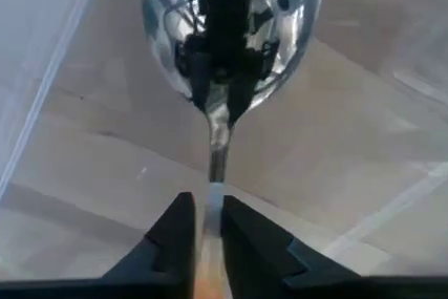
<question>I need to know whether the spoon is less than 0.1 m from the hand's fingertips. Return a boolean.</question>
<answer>True</answer>
